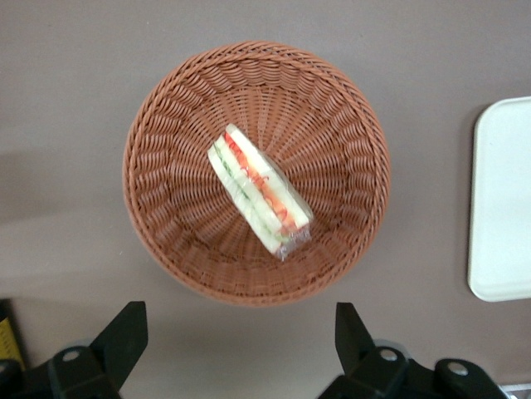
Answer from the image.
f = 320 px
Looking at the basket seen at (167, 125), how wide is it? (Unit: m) 0.289 m
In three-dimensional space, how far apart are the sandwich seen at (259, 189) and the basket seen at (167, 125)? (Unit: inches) 5.5 in
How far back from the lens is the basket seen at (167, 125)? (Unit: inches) 14.2 in
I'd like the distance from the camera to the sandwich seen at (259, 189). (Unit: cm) 30.9 cm
